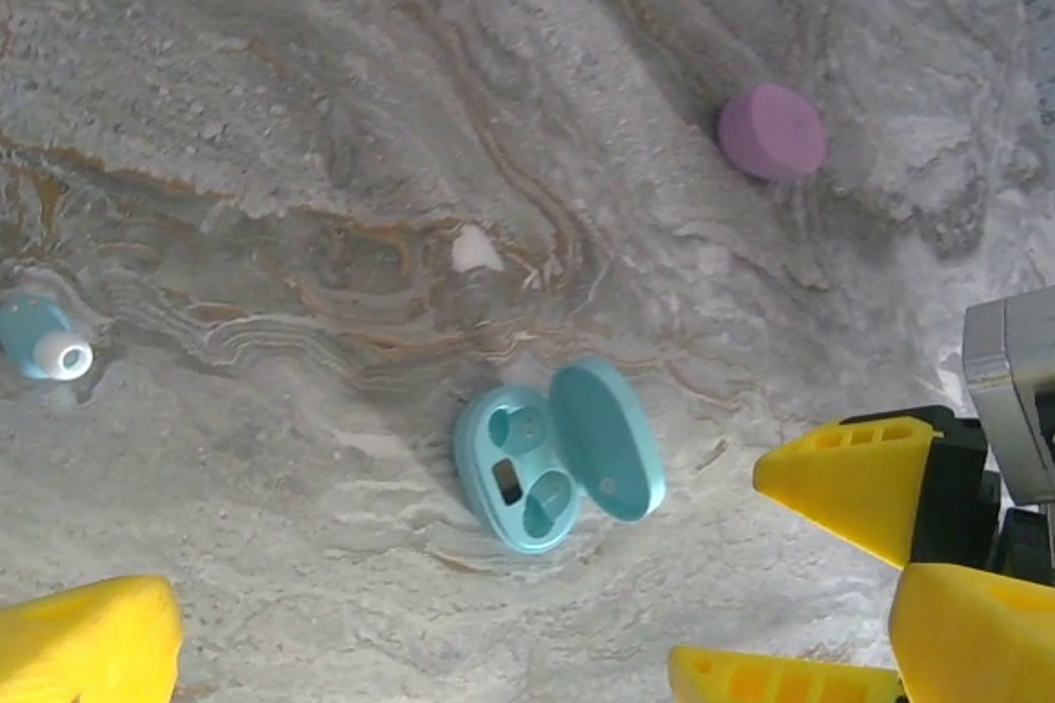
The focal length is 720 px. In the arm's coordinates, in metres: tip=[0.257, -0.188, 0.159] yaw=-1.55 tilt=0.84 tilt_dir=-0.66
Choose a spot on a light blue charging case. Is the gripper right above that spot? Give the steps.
Light blue charging case: pixel (516, 469)
Spot straight below the gripper: (249, 526)
Offset right in the picture ≈ 0.083 m
Offset up in the picture ≈ 0.017 m
Picture right, in the arm's axes = (cos(yaw), sin(yaw)) = (cos(-1.55), sin(-1.55)) = (0.021, -1.000)
Picture up, in the arm's axes = (-sin(yaw), cos(yaw)) = (1.000, 0.021)
Move = offset right · picture right + offset up · picture up = 0.083 · (0.021, -1.000) + 0.017 · (1.000, 0.021) = (0.019, -0.083) m
Goal = tip + move = (0.257, -0.188) + (0.019, -0.083) = (0.276, -0.271) m
Length of the move = √(0.019² + (-0.083)²) = 0.085 m
Lined up (within 0.02 m)? 0.085 ≥ 0.02, so no
